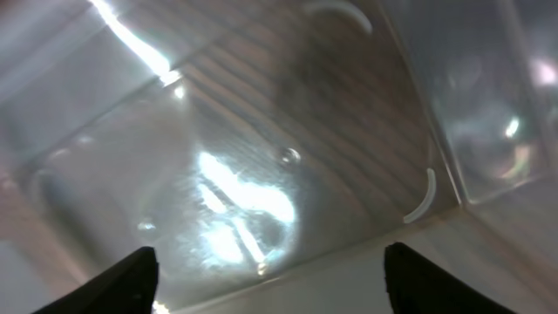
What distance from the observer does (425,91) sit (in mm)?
158

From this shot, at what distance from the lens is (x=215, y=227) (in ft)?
0.659

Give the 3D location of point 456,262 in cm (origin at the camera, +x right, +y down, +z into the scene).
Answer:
(11.8, 7.0, 18.9)

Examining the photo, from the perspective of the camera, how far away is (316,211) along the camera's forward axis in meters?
0.188

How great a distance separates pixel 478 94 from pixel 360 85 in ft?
0.213

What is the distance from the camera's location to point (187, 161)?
187 millimetres

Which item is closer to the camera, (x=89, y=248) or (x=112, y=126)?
(x=112, y=126)

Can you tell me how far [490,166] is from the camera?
6.57 inches

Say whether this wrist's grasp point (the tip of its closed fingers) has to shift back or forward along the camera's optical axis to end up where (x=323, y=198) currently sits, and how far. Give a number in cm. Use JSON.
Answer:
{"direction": "forward", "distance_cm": 9.0}

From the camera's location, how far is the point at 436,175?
17.2 centimetres

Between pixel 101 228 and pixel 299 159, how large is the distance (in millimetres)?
160

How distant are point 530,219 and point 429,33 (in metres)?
0.132

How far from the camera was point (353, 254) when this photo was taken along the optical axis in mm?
195

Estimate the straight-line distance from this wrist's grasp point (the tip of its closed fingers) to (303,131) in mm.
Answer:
93

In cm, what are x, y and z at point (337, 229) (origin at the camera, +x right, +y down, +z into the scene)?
(3.8, 4.8, 19.1)

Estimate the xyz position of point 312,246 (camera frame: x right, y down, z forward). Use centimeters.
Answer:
(2.2, 6.1, 19.7)

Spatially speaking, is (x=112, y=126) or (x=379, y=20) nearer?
(x=379, y=20)

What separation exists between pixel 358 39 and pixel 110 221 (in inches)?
8.30

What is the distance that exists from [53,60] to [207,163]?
115mm

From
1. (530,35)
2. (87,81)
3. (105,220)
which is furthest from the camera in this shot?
(105,220)

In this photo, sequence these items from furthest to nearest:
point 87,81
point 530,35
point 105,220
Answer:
point 105,220 → point 87,81 → point 530,35

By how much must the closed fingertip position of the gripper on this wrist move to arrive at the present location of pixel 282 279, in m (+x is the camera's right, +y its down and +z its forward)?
(0.002, 0.056, 0.113)

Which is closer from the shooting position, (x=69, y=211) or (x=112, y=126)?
(x=112, y=126)

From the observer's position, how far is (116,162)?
0.194 meters

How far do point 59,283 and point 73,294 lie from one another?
0.764ft

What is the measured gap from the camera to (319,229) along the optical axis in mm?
192

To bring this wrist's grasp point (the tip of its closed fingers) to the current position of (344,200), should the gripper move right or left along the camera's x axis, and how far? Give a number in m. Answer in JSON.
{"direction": "right", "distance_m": 0.042}
